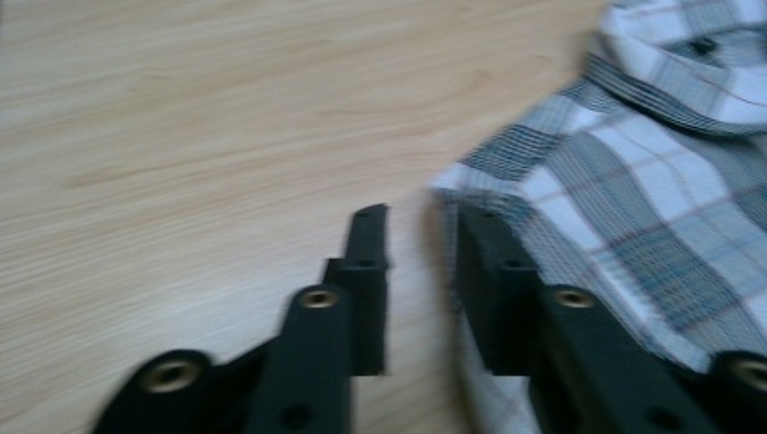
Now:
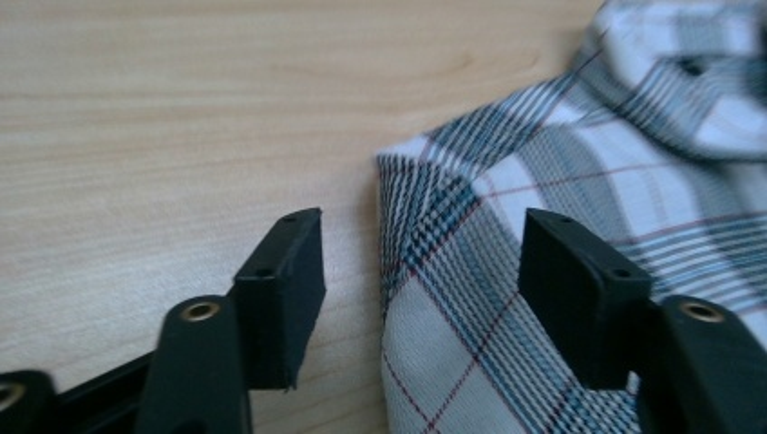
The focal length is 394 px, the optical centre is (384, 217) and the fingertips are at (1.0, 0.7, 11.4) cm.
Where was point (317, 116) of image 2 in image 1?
[363, 149]
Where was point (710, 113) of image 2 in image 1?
[722, 90]
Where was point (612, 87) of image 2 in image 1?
[623, 82]
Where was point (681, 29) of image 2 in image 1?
[688, 11]
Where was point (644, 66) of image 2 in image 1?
[653, 55]
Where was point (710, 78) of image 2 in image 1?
[719, 55]
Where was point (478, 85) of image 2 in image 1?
[497, 97]
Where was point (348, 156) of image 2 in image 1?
[395, 178]
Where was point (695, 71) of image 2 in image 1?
[702, 50]
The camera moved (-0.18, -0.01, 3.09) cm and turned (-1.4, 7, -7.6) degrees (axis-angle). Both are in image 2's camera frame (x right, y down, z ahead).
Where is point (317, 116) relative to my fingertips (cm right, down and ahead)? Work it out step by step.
Same point in image 1: (363, 149)
Lens distortion: small
With the camera's turn undone = (363, 149) rotated by (1.4, -7, 7.6) degrees = (324, 133)
Disparity in y = 133 − 116 = 17 px
Pixels from centre = 133 − 217 = -84 px
Depth = (focal length × move down − pixels from centre × move ahead) ÷ disparity = (394 × (-0.01) − (-84) × 3.09) ÷ 17 = (-3.94 − (-259.56)) ÷ 17 = 255.62 ÷ 17 = 15.0 cm
Right of the camera = (x − centre x) × depth ÷ focal length = (317 − 384) × 15.0 ÷ 394 = -2.6 cm
Down from the camera = (y − centre y) × depth ÷ focal length = (116 − 217) × 15.0 ÷ 394 = -3.8 cm
From the fingertips = (right, down, depth) − fingertips = (-2.6, -3.8, 15.0) − (1.0, 0.7, 11.4) = (-3.6, -4.5, 3.6) cm
If I closed now, would that point be between the fingertips? no
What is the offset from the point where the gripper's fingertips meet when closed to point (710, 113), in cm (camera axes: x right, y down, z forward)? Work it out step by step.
Same point in image 1: (722, 90)
Lens distortion: small
With the camera's turn undone = (722, 90) rotated by (1.4, -7, 7.6) degrees = (661, 130)
Disparity in x = 661 − 710 = -49 px
Pixels from centre = 661 − 384 = 277 px
Depth = (focal length × move right − pixels from centre × move ahead) ÷ disparity = (394 × (-0.18) − 277 × 3.09) ÷ (-49) = (-70.92 − 855.93) ÷ (-49) = -926.85 ÷ (-49) = 18.9 cm
Right of the camera ≈ 15.8 cm
Down from the camera ≈ -5.1 cm
From the fingertips = (right, down, depth) − fingertips = (15.8, -5.1, 18.9) − (1.0, 0.7, 11.4) = (14.8, -5.8, 7.5) cm
If I closed now, would that point be between the fingertips? no
